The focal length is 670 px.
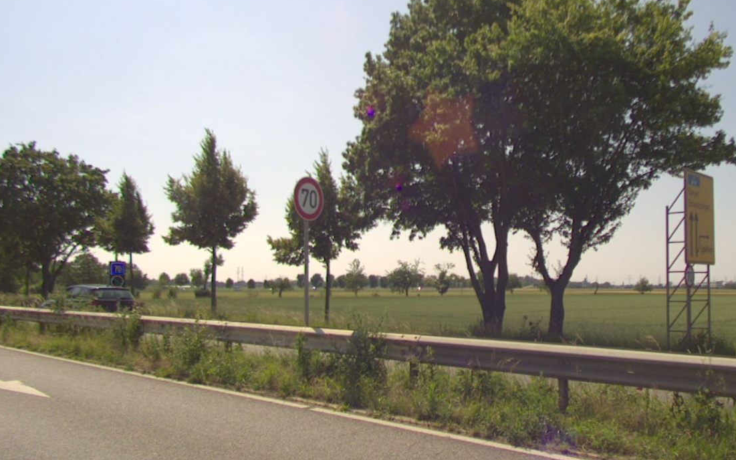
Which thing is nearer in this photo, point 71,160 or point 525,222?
point 525,222

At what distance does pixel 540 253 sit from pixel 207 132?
2513 cm

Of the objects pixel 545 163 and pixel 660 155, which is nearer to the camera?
pixel 660 155

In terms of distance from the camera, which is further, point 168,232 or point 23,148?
point 23,148

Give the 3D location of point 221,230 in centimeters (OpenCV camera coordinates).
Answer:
(-847, 6, 3990)

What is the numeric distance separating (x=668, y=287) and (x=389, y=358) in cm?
1084

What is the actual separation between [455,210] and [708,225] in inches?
422

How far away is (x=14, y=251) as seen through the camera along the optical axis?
5644 cm

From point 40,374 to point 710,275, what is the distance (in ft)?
49.7

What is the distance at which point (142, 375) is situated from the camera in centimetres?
1059

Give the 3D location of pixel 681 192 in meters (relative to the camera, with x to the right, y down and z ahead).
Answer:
(7.71, -0.90, 15.86)

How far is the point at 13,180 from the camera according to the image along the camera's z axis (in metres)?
50.0

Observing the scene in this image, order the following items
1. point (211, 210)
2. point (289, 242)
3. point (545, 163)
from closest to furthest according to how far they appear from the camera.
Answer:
1. point (545, 163)
2. point (289, 242)
3. point (211, 210)

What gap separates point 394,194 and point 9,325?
13.5 meters

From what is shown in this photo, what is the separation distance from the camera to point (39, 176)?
5137cm

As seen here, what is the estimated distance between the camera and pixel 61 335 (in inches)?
604

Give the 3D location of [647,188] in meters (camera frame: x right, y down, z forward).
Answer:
(9.73, -1.43, 22.57)

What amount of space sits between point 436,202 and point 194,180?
59.0 feet

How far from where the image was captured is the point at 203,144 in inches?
1586

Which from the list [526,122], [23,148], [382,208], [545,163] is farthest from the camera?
[23,148]

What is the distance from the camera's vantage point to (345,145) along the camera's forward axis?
79.5 ft

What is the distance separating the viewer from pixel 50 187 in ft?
178

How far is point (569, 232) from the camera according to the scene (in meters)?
21.8
